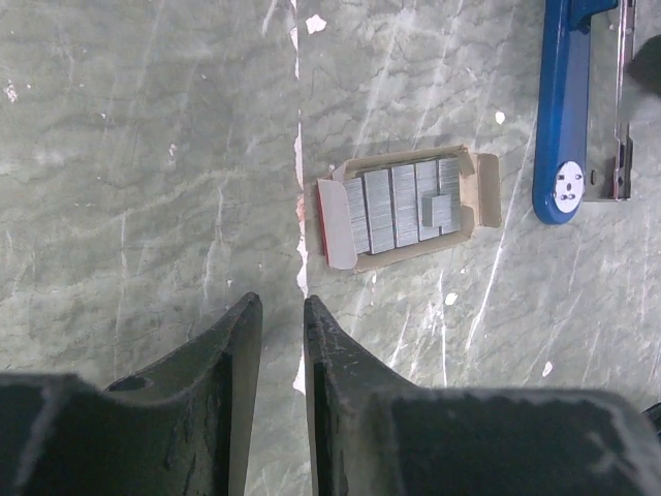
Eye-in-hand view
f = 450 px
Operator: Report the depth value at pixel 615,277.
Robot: 31.7cm
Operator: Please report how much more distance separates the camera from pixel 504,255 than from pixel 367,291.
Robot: 5.0cm
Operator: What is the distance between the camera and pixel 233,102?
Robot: 15.5cm
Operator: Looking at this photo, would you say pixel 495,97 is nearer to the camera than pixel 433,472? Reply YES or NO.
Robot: NO
